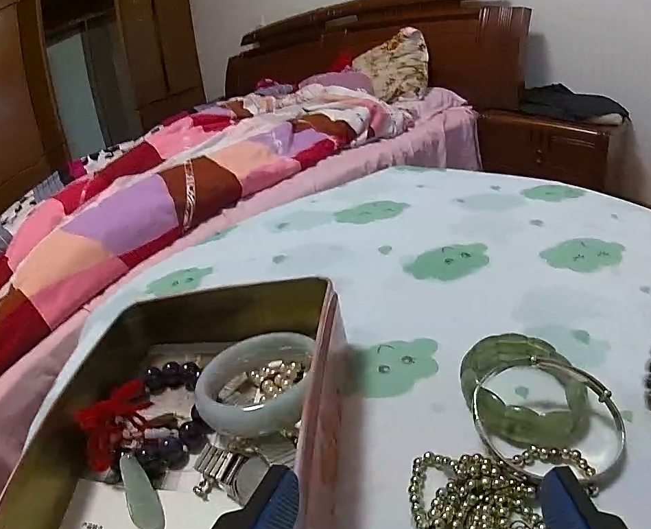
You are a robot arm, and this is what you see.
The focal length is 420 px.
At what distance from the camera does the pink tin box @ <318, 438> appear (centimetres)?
Roughly 15.2 cm.

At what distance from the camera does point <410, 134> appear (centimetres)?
Roughly 138.6 cm.

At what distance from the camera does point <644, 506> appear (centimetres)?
Roughly 11.2 cm.

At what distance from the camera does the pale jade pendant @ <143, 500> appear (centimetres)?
Roughly 16.3 cm.

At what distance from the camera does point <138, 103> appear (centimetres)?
Roughly 296.1 cm.

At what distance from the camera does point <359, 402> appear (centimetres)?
Roughly 20.9 cm.

